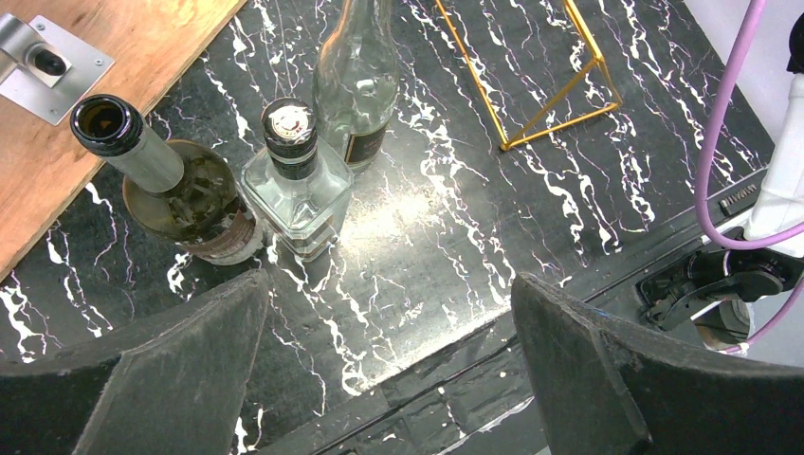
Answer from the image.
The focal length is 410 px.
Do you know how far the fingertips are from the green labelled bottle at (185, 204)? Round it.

19 cm

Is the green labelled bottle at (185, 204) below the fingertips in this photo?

no

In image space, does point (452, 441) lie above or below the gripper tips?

below

